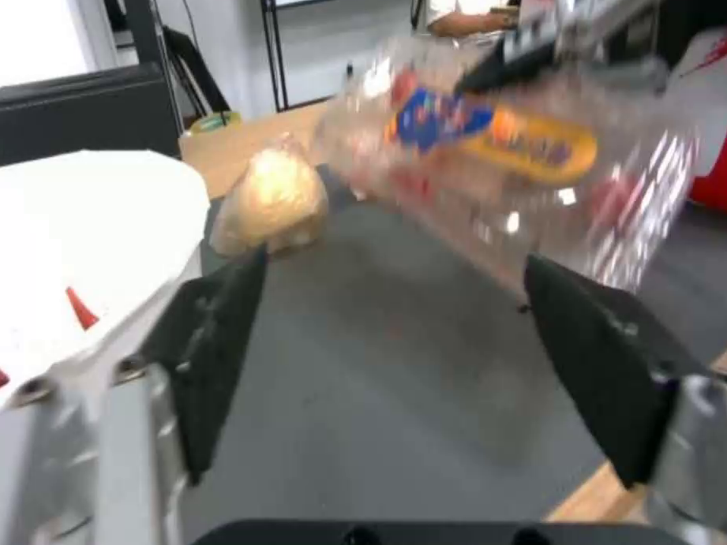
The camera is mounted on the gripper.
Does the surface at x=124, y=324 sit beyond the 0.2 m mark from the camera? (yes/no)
no

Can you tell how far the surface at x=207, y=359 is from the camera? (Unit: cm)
Depth: 8.8 cm.

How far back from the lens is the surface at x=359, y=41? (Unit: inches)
About 123.3 in.

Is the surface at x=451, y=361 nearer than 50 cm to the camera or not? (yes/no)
yes

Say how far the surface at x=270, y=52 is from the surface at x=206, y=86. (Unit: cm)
About 54.1 cm.

